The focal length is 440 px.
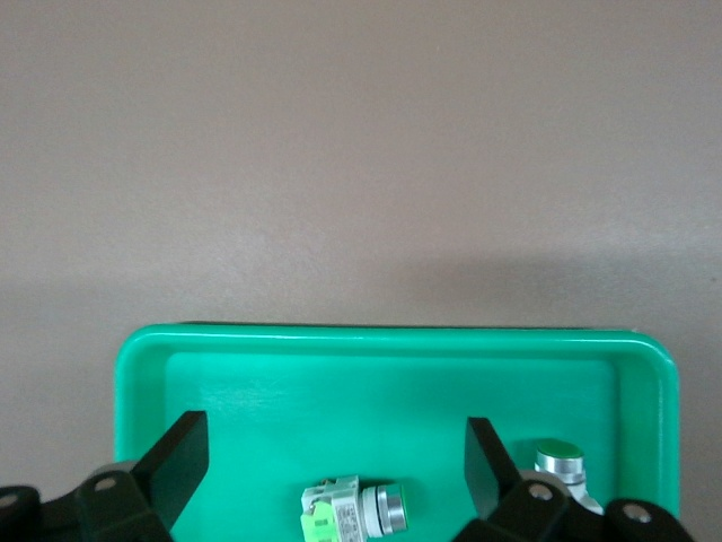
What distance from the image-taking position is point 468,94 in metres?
0.281

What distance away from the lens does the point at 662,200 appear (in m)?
0.273

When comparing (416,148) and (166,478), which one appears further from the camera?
(416,148)

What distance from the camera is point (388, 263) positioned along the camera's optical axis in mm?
284

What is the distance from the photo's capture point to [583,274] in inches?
10.87

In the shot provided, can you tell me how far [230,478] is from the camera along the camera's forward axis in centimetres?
29.0

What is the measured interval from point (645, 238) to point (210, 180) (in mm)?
284

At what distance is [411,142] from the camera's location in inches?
11.15

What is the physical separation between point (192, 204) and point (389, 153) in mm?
136

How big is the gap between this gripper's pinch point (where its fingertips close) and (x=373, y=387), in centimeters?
12.0

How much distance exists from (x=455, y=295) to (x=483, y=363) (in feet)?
0.152

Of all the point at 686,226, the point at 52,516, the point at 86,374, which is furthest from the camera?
the point at 86,374

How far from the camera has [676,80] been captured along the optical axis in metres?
0.273

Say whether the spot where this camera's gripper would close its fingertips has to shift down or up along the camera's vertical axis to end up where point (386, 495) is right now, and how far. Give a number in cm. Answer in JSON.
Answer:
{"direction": "down", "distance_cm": 7.1}

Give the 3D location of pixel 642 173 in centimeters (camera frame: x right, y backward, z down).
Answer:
(17.6, -27.4, -6.5)

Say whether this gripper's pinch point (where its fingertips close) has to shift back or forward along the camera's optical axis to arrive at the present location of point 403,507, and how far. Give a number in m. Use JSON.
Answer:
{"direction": "forward", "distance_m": 0.098}

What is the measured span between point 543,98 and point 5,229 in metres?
0.373

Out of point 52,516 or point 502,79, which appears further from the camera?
point 502,79

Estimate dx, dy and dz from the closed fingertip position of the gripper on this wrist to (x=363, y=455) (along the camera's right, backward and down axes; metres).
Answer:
(0.010, -0.120, 0.055)

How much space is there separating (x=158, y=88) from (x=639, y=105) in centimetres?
31.5

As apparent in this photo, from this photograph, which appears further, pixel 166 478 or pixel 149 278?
pixel 149 278

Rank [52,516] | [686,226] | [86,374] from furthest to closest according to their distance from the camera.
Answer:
[86,374] > [686,226] > [52,516]

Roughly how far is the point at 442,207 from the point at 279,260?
11.2 cm

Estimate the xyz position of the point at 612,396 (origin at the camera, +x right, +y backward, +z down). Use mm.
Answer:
(155, -272, 76)

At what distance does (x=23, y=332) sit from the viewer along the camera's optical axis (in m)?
0.299

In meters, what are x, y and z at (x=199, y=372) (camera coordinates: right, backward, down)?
(-0.110, -0.290, 0.064)

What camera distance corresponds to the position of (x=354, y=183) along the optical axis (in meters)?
0.285
